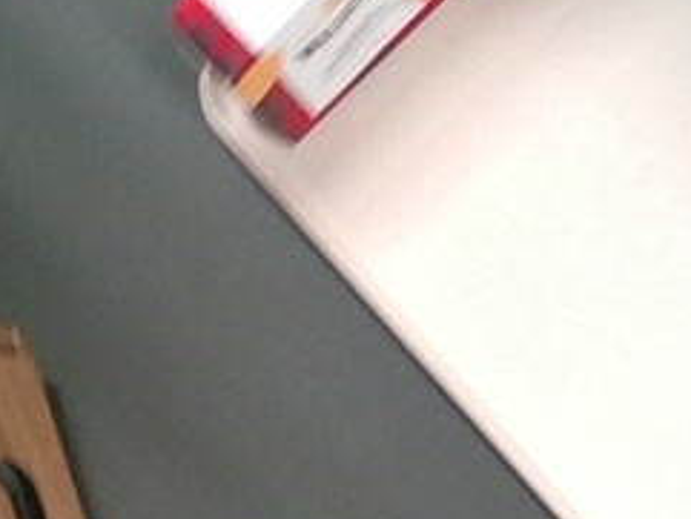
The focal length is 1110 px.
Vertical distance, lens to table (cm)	52.8
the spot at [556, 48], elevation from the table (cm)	0.0
